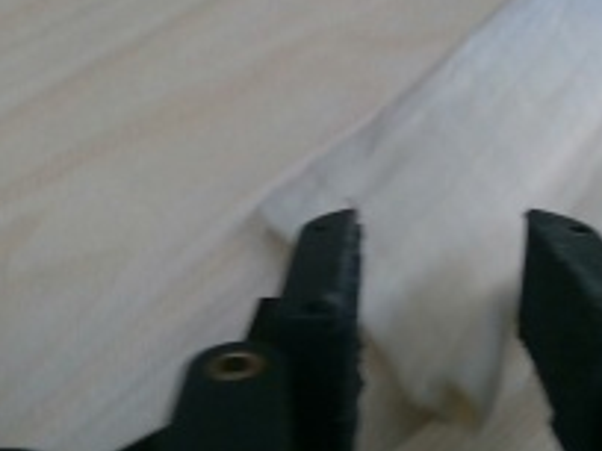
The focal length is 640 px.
Between the point at x=1, y=240 and the point at x=452, y=178, how far is it?
(A) 10.7 centimetres
(B) 2.4 centimetres
(C) 1.1 centimetres
(D) 5.1 centimetres
Answer:
A
What's the length of the vector from the point at x=382, y=387 to the point at x=455, y=187?
(A) 4.9 centimetres
(B) 3.1 centimetres
Answer:
A
What's the as-the-crow-flies distance from the point at x=565, y=7 to the point at x=311, y=30?
(A) 3.5 centimetres
(B) 7.0 centimetres
Answer:
B
how much deeper in the frame is the point at x=1, y=240 than the point at x=382, y=387
(A) 0.6 centimetres
(B) 1.5 centimetres
(C) 2.6 centimetres
(D) 0.9 centimetres
Answer:
C
Which sits in front relative to the camera, the point at x=311, y=30 or the point at x=193, y=257?
(A) the point at x=193, y=257
(B) the point at x=311, y=30
Answer:
A
Could you estimate how far the point at x=452, y=178 is from the camera?
(A) 8.3 centimetres
(B) 26.3 centimetres
(C) 14.8 centimetres
(D) 4.6 centimetres
Answer:
C
what depth is the point at x=565, y=7 at
(A) 16.6 centimetres
(B) 45.4 centimetres
(C) 27.4 centimetres
Answer:
A
Less than 6 centimetres from the camera: is that where the point at x=455, y=187 is?
(A) No
(B) Yes
Answer:
A
